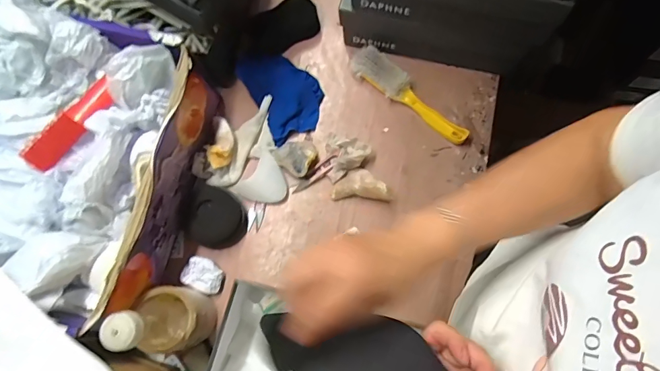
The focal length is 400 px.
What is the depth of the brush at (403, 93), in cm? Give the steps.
Opposite edges: (353, 53), (470, 136)
Physical size across the line of sight ≈ 23.6 cm
Size in pixels = sqrt((470 - 353)^2 + (136 - 53)^2) = 143 px
Distance from the camera = focal length * physical size / size in pixels = 400 * 23.6 / 143 = 66.0 cm
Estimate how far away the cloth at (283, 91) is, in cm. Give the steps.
Opposite edges: (262, 58), (307, 133)
Physical size across the line of sight ≈ 14.6 cm
Size in pixels = sqrt((307 - 262)^2 + (133 - 58)^2) = 87 px
Distance from the camera = focal length * physical size / size in pixels = 400 * 14.6 / 87 = 67.1 cm
